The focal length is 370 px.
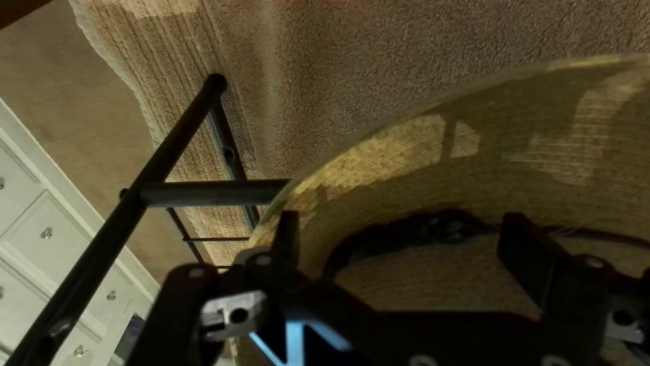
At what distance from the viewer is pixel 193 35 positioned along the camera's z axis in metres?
0.293

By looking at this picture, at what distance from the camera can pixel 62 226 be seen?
1.527 metres

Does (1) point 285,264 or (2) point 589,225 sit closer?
(1) point 285,264

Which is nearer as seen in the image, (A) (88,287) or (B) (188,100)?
(A) (88,287)

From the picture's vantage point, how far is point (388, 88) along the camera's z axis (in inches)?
12.11

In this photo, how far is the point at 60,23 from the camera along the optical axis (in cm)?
111.0

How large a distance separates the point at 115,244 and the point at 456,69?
0.862 ft

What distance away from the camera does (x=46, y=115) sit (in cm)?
134.4

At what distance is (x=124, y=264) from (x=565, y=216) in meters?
2.003

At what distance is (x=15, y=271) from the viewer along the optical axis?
4.371ft

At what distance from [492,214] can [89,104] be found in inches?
57.72

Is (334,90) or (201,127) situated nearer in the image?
(334,90)

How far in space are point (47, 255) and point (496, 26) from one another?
1746mm

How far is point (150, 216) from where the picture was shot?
1654 mm

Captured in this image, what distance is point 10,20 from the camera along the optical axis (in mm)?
824

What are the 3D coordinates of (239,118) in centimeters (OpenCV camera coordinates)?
(-8.1, -6.1, 34.0)

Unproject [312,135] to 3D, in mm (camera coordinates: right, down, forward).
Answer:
(-14, -45, 343)

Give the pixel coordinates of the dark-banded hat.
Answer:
(487, 178)
